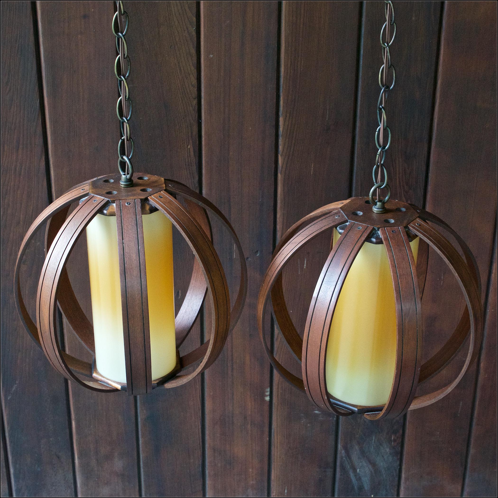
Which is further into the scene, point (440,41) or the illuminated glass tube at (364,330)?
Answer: point (440,41)
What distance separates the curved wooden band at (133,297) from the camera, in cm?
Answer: 99.1
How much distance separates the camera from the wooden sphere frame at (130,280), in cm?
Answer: 99.1
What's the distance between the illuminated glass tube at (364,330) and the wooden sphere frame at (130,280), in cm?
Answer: 30.8
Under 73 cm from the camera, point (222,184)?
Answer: no
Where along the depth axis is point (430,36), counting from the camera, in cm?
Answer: 131.1
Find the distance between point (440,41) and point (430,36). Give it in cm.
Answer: 1.9
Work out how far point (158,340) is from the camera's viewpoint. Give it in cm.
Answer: 108.9
